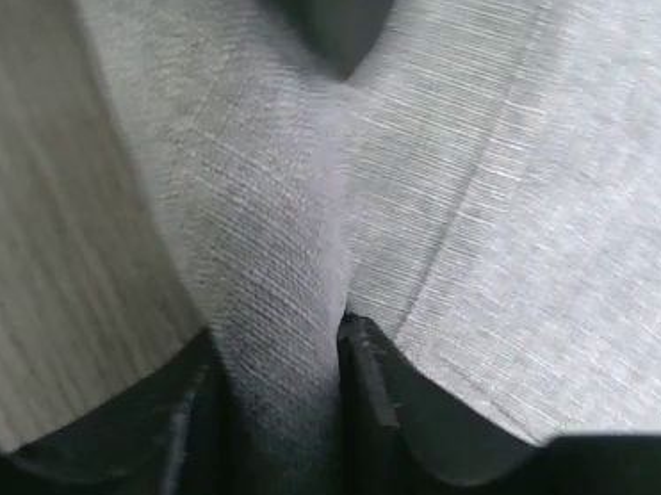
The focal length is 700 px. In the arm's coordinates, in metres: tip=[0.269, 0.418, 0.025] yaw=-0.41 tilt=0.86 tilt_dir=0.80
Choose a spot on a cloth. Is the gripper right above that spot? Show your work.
Cloth: pixel (601, 139)
Spot straight below the gripper: (287, 334)
Gap right in the image ~ 0.087 m
Gap up in the image ~ 0.045 m
Image right, in the arm's axes = (cos(yaw), sin(yaw)) = (cos(-0.41), sin(-0.41)) = (0.917, -0.399)
Image up, in the arm's axes = (-sin(yaw), cos(yaw)) = (0.399, 0.917)
Move = gap right * image right + gap up * image up = 0.087 * (0.917, -0.399) + 0.045 * (0.399, 0.917) = (0.098, 0.007) m
Goal = tip + move = (0.269, 0.418) + (0.098, 0.007) = (0.367, 0.425) m
Distance to move = sqrt(0.098**2 + 0.007**2) = 0.098 m
Lined up (within 0.02 m)? 0.098 >= 0.02, so no
